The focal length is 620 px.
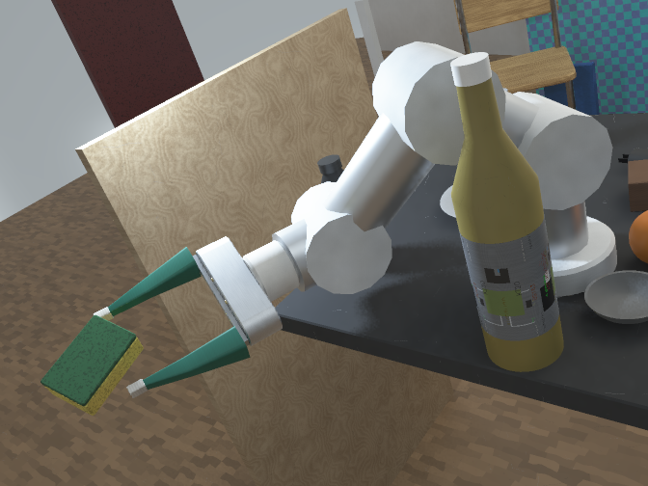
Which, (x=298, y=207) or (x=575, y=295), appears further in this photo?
(x=298, y=207)

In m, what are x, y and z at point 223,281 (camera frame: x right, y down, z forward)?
(-0.110, 0.042, 0.679)

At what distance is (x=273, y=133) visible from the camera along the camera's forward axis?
1143 mm

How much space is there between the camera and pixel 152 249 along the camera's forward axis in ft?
3.212

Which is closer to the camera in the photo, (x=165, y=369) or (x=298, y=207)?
(x=165, y=369)

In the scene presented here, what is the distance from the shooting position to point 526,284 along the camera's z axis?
0.546 meters

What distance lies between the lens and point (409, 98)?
0.544 m

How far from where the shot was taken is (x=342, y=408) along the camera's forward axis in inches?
54.39

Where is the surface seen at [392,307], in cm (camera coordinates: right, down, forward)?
(8.4, 7.8, 75.3)

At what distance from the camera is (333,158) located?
0.798 meters

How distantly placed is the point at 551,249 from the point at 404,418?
1011 mm

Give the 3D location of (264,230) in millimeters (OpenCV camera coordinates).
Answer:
(-110, -23, 1152)

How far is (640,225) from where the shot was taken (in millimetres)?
650

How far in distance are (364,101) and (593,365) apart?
2.884 ft

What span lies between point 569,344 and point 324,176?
1.192 ft

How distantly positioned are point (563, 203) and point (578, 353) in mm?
150

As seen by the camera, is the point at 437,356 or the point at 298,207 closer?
the point at 437,356

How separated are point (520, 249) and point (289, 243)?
0.259 m

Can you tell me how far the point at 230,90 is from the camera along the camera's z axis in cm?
106.1

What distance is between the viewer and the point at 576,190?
0.619m

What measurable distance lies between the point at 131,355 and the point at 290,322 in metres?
0.221
